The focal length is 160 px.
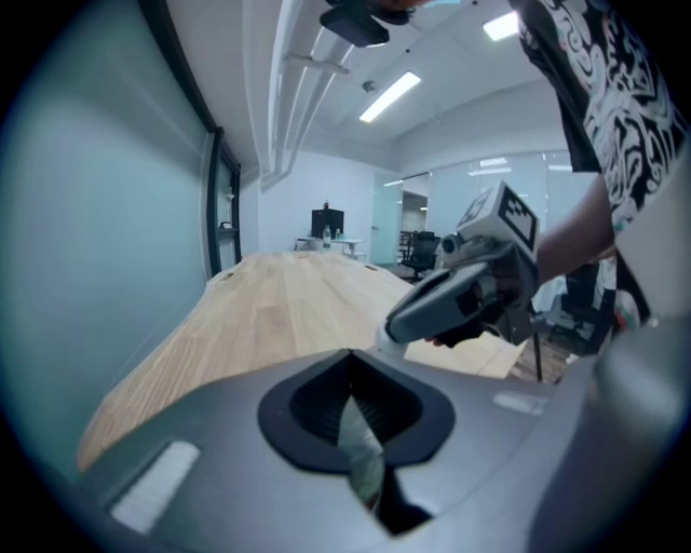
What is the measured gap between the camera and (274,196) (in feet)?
10.260

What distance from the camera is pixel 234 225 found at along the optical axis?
1987mm

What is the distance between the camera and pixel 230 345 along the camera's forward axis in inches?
9.05

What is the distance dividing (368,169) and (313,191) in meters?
1.626

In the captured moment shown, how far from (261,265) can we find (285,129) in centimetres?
168.3

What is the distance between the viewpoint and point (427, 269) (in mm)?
2756

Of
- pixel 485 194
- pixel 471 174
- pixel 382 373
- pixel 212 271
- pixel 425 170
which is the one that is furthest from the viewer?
pixel 425 170

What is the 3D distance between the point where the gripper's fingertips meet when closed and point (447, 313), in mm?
75

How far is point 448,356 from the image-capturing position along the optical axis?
9.10 inches

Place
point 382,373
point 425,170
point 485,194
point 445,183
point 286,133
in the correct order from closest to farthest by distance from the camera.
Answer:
point 382,373, point 485,194, point 286,133, point 445,183, point 425,170

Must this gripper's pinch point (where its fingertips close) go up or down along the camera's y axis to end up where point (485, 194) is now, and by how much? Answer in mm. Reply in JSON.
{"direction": "up", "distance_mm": 135}

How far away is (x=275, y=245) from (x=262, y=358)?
11.530ft

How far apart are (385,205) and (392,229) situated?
2.277 feet

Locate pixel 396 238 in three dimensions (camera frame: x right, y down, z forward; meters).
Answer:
(1.466, -0.964, 4.590)

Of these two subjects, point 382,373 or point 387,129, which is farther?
point 387,129

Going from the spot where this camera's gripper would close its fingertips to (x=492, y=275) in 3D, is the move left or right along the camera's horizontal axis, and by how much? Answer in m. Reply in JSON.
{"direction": "right", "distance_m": 0.115}

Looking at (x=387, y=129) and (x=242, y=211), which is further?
(x=387, y=129)

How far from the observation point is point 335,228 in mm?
2869

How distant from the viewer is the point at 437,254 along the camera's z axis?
305.8 cm

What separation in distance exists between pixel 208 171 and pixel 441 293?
5.564 ft

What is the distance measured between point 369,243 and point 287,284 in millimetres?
3895

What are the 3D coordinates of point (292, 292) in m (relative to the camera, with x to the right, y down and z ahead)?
(-0.171, 0.066, 0.492)

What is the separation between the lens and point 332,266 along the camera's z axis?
0.896 m

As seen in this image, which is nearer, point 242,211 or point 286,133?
point 286,133

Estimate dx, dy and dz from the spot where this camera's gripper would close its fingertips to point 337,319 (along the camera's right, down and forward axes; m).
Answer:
(-0.029, 0.054, 0.242)

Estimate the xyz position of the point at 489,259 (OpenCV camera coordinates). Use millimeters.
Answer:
(118, -9, 109)

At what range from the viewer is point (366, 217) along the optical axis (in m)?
4.084
